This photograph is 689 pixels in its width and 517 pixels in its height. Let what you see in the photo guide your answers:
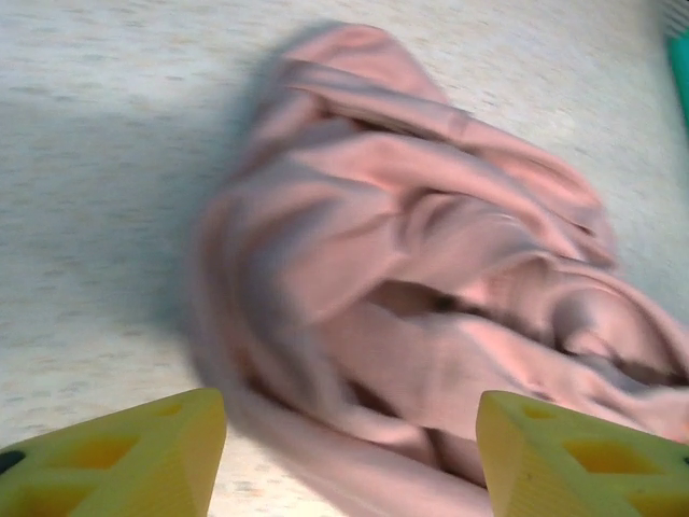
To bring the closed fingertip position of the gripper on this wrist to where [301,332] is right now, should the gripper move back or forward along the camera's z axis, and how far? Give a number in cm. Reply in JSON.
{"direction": "forward", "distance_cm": 5.8}

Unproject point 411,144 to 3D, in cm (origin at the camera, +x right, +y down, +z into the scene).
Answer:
(2.8, -4.7, 17.6)

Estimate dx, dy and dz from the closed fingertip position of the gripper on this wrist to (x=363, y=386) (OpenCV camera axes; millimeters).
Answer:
(6, 15, 69)

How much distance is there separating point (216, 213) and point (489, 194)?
0.118 meters

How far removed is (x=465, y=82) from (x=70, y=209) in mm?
272

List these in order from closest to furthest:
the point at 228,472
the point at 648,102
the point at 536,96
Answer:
the point at 228,472, the point at 536,96, the point at 648,102

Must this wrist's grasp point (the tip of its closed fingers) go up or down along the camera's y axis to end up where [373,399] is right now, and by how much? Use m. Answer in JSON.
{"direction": "down", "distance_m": 0.020}

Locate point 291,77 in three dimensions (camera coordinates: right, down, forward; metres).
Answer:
(-0.026, -0.087, 0.202)

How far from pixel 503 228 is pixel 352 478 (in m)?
0.115

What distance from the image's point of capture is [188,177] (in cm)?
20.1

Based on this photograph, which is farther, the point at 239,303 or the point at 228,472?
the point at 228,472

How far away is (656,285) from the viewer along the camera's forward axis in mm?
370

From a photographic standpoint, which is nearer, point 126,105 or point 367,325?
point 367,325

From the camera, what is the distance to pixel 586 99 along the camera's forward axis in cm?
38.9

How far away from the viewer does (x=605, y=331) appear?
20.2 centimetres

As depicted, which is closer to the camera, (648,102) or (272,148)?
(272,148)

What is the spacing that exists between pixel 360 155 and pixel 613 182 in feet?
1.042

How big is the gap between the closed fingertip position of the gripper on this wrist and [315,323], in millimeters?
66

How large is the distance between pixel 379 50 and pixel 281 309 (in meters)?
0.185

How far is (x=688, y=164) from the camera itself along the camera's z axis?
0.457 metres

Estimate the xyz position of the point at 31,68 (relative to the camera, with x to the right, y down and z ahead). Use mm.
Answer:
(-135, -82, 180)

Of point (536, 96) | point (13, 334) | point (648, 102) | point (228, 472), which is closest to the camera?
point (13, 334)

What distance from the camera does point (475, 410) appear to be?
0.155 m

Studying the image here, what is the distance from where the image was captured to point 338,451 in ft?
0.480

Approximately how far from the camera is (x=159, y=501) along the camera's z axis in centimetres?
6.5

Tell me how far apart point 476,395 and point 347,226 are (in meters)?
0.080

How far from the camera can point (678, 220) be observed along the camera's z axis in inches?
16.46
